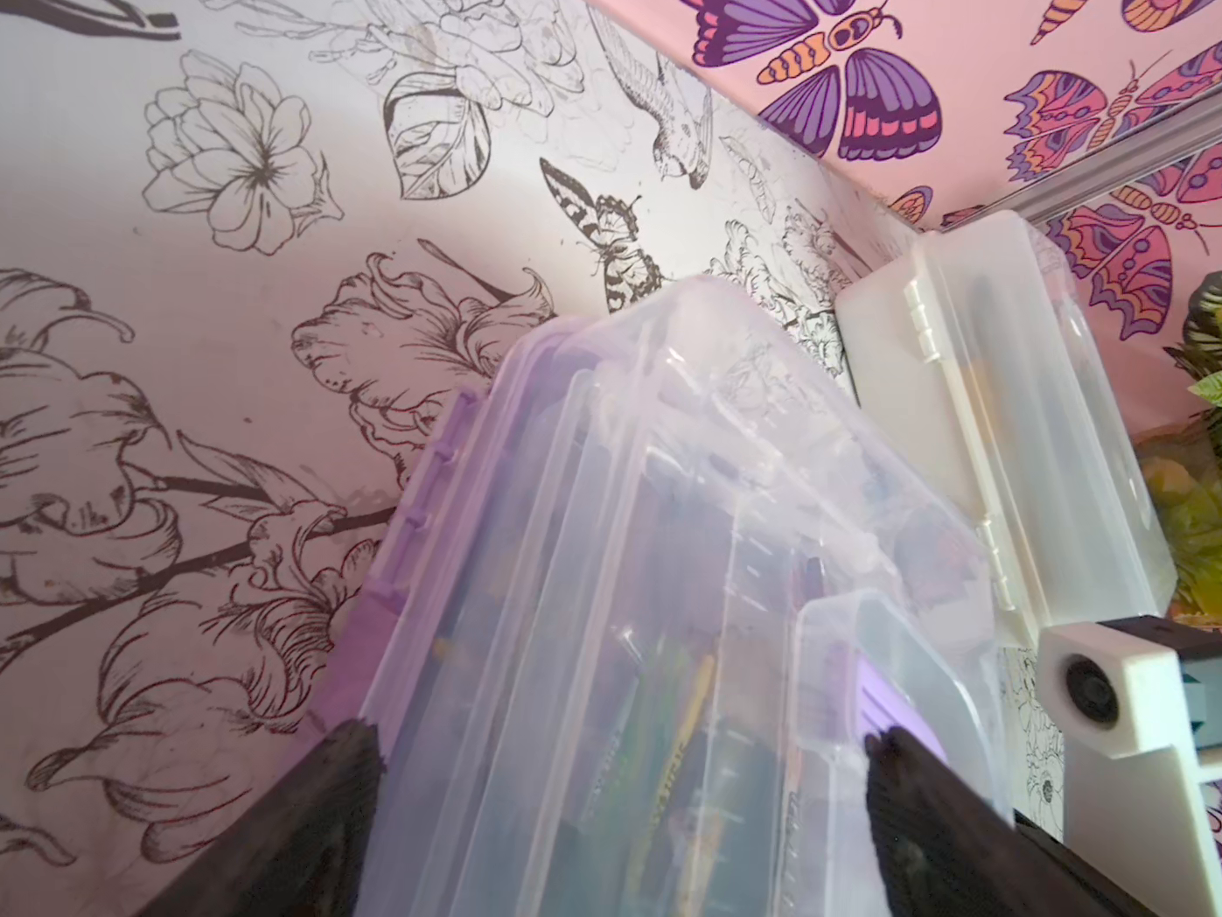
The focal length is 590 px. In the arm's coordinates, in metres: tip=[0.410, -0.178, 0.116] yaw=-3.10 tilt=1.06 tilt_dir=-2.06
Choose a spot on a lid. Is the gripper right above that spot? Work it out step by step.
Lid: pixel (974, 357)
Where the gripper would land: (378, 724)
Error right in the picture ≈ 0.326 m
Error up in the picture ≈ 0.192 m
Picture right, in the arm's axes = (cos(yaw), sin(yaw)) = (cos(-3.10), sin(-3.10)) = (-0.999, -0.042)
Picture up, in the arm's axes = (-sin(yaw), cos(yaw)) = (0.042, -0.999)
Move = error right · picture right + error up · picture up = 0.326 · (-0.999, -0.042) + 0.192 · (0.042, -0.999) = (-0.318, -0.206) m
Target = tip + move = (0.410, -0.178) + (-0.318, -0.206) = (0.092, -0.384) m
Length of the move = √((-0.318)² + (-0.206)²) = 0.379 m
Lined up (within 0.02 m)? 0.379 ≥ 0.02, so no
